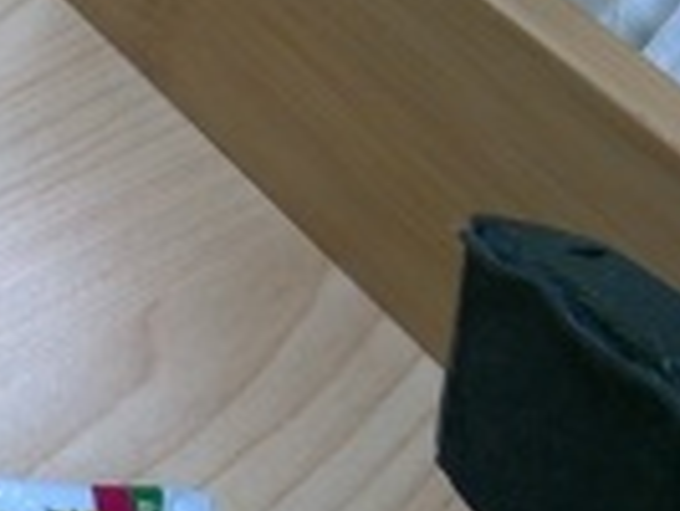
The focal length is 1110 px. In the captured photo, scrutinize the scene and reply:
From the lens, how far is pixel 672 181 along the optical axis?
184mm

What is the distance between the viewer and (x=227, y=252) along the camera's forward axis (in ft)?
0.787

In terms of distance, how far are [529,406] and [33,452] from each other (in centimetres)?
12.4

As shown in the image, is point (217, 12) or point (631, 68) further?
point (217, 12)

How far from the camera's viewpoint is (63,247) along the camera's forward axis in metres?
0.227

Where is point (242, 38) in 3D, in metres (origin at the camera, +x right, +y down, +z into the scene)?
(-0.021, -0.045, 0.234)

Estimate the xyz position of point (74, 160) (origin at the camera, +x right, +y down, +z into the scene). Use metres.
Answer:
(-0.058, -0.021, 0.242)

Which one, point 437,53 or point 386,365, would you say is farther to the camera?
point 386,365

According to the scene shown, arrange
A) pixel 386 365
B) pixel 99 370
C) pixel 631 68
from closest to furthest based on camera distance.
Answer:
pixel 631 68
pixel 99 370
pixel 386 365

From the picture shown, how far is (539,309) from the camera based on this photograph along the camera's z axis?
9.8 centimetres

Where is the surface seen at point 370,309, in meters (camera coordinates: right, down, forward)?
(0.005, 0.011, 0.242)

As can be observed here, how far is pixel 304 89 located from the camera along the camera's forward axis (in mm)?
229

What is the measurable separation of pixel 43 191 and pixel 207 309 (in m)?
0.044

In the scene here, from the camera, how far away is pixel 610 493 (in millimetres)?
90

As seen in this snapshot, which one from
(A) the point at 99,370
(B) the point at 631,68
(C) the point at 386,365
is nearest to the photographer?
(B) the point at 631,68

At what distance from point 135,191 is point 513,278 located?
0.504ft

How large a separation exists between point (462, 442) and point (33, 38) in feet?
0.612

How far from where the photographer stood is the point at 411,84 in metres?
0.210

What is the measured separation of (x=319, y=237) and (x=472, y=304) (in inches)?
5.49

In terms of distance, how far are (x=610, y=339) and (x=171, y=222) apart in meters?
0.160

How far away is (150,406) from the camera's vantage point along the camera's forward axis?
8.33 inches

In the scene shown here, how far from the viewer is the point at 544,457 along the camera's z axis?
9.7cm
